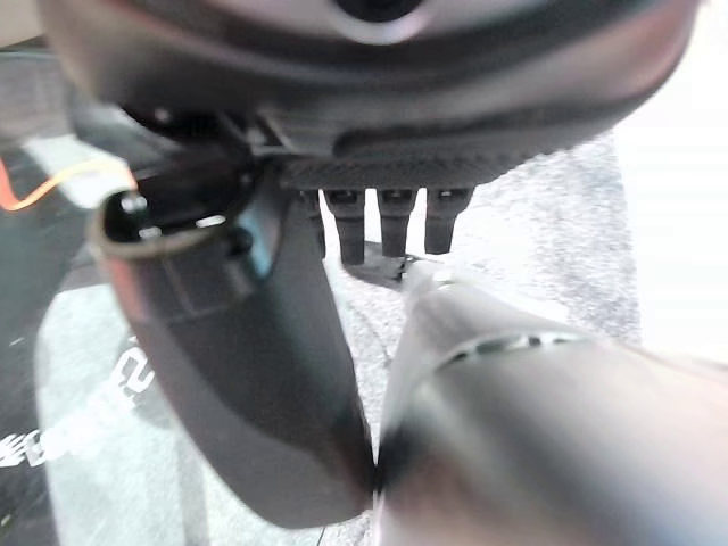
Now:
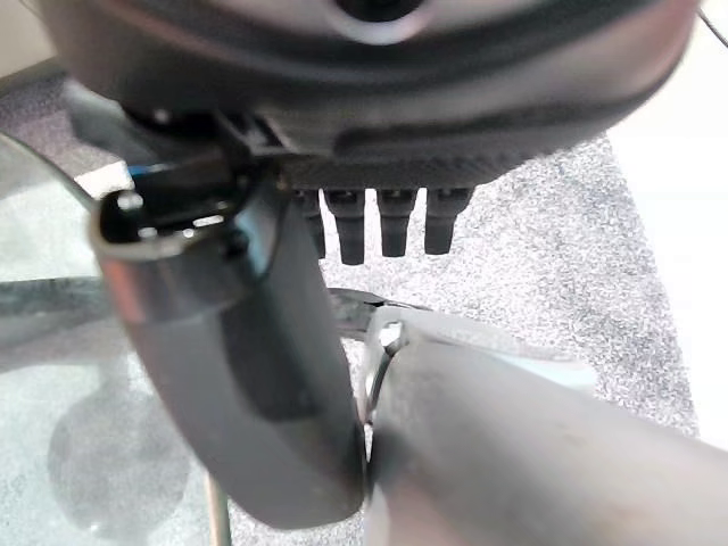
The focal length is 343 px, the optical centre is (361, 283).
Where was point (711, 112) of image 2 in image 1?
[703, 116]
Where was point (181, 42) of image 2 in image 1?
on the gripper
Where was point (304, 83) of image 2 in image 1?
on the gripper
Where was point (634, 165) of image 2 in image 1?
[630, 157]
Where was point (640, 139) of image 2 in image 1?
[639, 135]
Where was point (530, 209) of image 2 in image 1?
[538, 188]
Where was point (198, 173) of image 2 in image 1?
on the gripper
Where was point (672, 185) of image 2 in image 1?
[659, 178]
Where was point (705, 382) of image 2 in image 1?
[656, 340]
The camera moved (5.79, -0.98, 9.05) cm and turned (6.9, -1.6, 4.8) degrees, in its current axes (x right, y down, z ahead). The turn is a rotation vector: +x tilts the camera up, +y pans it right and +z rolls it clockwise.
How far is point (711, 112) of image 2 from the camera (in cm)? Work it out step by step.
In image 1: (703, 116)
Lens distortion: too large to triangulate
Depth by eye ≈ 45.6 cm
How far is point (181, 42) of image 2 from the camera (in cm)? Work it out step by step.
In image 1: it moves with the camera, so can't triangulate
Depth by eye ≈ 4.2 cm
